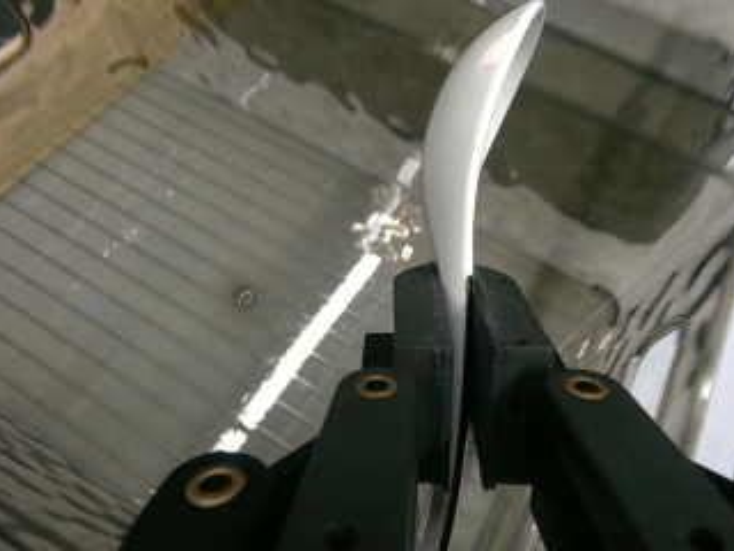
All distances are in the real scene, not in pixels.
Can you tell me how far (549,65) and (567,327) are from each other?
9.5 cm

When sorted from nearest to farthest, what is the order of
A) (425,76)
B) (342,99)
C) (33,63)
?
(425,76) < (342,99) < (33,63)

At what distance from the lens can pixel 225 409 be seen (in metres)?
0.175

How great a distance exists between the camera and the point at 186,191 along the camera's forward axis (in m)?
0.215

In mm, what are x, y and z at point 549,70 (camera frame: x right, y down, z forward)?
(59, -66, 155)

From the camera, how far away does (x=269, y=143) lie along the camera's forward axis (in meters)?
0.226

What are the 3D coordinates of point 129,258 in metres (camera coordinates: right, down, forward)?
(-0.092, -0.007, 0.202)

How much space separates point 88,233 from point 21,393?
64mm

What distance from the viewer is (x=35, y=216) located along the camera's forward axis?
211 mm

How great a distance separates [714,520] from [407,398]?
3.6cm

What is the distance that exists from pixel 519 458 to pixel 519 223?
13.7 centimetres

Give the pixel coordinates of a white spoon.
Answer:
[469, 161]

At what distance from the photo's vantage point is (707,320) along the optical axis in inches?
4.48

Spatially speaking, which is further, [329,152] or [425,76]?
[329,152]

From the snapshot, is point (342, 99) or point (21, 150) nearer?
point (342, 99)

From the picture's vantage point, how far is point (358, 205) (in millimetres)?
212

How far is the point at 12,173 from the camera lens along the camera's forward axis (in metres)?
0.219

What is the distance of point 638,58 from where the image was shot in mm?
256
